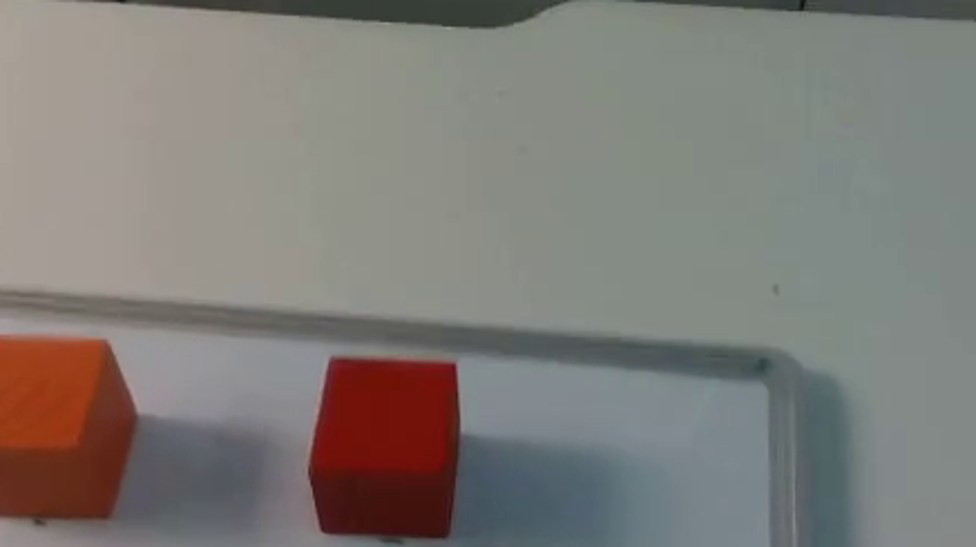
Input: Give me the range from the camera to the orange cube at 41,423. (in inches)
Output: Close to 19.5 inches.
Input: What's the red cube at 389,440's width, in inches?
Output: About 2.1 inches across.
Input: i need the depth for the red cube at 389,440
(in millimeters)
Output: Close to 497 millimeters.
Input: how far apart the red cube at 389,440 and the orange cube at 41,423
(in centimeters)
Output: I'd say 12.5 centimeters.
